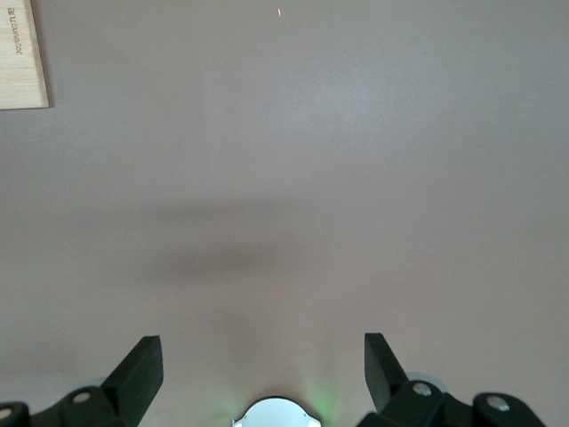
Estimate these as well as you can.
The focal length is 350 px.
[request] Tell me if the surface at (x=441, y=153) is nearer to the camera than 37 cm. Reply YES or NO.
[reply] NO
[request] Tell me if the surface at (x=101, y=292) is nearer to the camera than 34 cm. Reply YES or NO.
[reply] NO
[request] Tell me if the surface at (x=138, y=349) is nearer to the camera than 30 cm. Reply YES or NO.
[reply] YES
[request] Tell me if the surface at (x=106, y=43) is nearer to the camera than 100 cm. Reply YES or NO.
[reply] YES
[request] Tell me if the surface at (x=92, y=163) is nearer to the camera than 50 cm. Reply YES or NO.
[reply] NO
[request] Tell me if the surface at (x=168, y=252) is nearer to the camera than 36 cm. Reply YES or NO.
[reply] NO
[request] Need depth of the surface at (x=380, y=261) from the camera. Measure in centimeters. Round it.
[reply] 66 cm
[request] In three-dimensional space, how far apart are the surface at (x=168, y=252) and the surface at (x=138, y=349)? Measure in centimeters. Round it.
[reply] 55 cm
